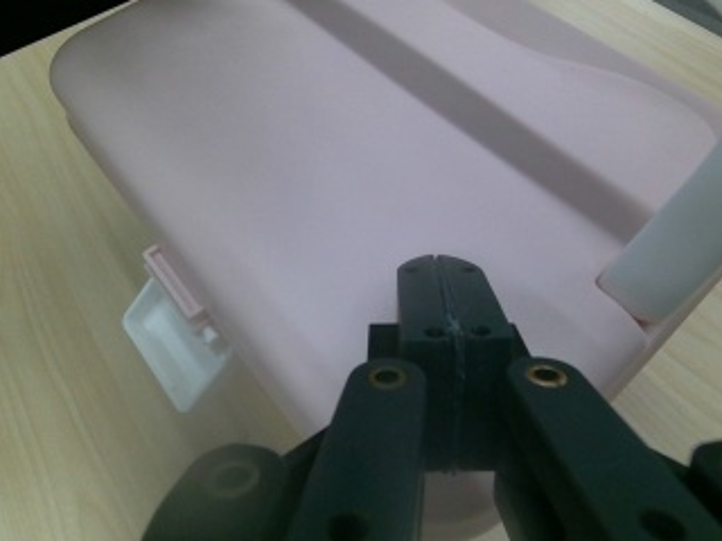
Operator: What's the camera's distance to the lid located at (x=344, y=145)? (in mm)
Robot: 145 millimetres
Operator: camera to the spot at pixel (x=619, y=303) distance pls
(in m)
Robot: 0.096 metres
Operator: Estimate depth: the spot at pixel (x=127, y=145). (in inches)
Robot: 6.0 inches
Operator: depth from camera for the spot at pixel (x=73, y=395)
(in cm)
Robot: 28.0 centimetres
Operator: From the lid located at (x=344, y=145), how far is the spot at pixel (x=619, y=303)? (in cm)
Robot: 8.7 centimetres
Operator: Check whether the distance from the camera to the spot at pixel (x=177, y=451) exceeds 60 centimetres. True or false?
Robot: false
